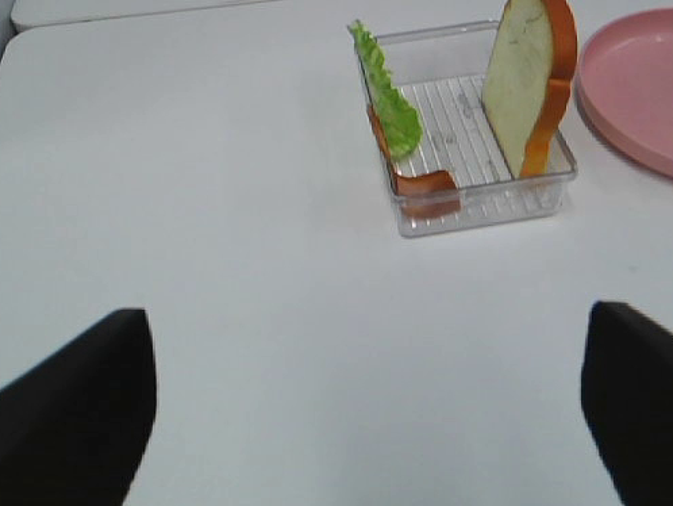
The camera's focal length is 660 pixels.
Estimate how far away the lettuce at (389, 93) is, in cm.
55.5
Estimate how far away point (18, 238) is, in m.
0.505
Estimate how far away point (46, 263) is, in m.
0.488
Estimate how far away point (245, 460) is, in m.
0.386
